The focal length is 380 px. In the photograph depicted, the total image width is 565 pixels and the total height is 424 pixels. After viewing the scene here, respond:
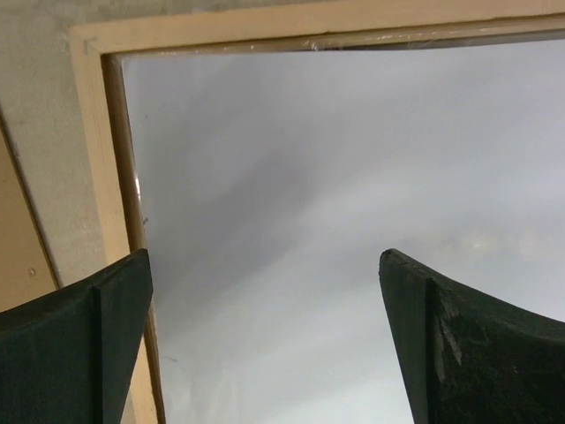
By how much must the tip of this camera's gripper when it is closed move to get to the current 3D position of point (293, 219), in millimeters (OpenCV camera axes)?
(12, -13, 79)

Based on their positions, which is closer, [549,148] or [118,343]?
[118,343]

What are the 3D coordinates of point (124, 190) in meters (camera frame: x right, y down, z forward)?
(-0.089, -0.012, 0.213)

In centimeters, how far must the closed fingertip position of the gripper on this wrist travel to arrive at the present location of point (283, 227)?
8.1

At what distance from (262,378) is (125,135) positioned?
0.17 m

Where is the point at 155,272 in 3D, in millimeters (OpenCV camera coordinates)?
(-78, 37, 233)

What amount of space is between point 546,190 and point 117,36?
25.3 cm

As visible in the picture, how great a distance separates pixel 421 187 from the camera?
0.741 feet

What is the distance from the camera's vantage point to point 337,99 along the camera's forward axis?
215 mm

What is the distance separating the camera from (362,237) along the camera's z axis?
9.10 inches

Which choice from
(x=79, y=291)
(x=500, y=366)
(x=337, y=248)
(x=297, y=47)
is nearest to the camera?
(x=500, y=366)

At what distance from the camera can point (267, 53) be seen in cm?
20.9

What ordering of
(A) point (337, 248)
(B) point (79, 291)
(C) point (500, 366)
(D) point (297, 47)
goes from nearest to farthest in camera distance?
(C) point (500, 366), (B) point (79, 291), (D) point (297, 47), (A) point (337, 248)

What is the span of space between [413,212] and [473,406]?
0.16 meters

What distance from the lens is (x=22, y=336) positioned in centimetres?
6.9

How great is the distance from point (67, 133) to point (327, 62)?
153mm

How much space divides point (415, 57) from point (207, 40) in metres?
0.11

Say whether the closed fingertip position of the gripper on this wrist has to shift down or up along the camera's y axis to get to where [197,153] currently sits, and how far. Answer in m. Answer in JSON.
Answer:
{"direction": "up", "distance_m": 0.051}

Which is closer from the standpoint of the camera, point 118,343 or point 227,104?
point 118,343

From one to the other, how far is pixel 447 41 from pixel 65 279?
0.865ft

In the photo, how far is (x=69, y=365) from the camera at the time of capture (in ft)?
0.28

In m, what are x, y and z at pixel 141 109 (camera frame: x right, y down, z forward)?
(-0.079, -0.058, 0.214)

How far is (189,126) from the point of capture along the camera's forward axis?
0.710 feet

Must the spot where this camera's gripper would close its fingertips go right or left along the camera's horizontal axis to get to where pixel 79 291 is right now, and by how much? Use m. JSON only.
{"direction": "left", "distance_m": 0.047}

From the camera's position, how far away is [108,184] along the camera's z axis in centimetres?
20.7

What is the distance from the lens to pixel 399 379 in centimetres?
25.1
